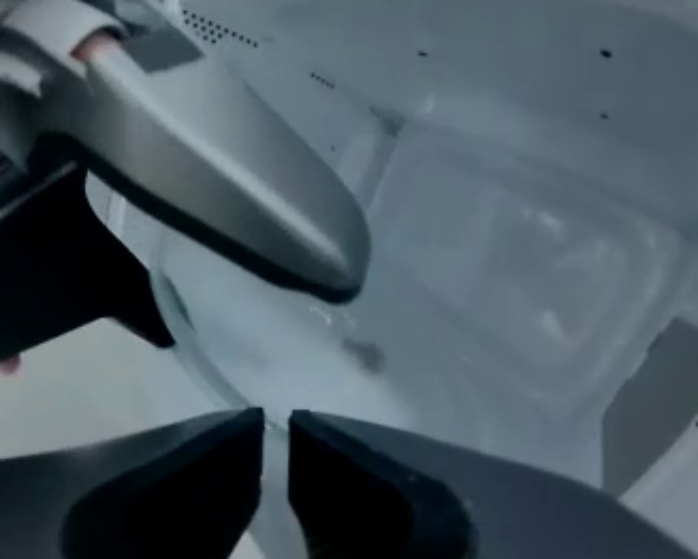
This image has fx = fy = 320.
Can you measure the spot at pixel [442, 112] to the spot at pixel [349, 101], in m? Just the number.
0.083
I want the one farther from the camera, the spot at pixel [417, 152] or the spot at pixel [492, 417].
spot at pixel [417, 152]
depth from camera for the spot at pixel [442, 112]
(in m) Just the number.
0.254
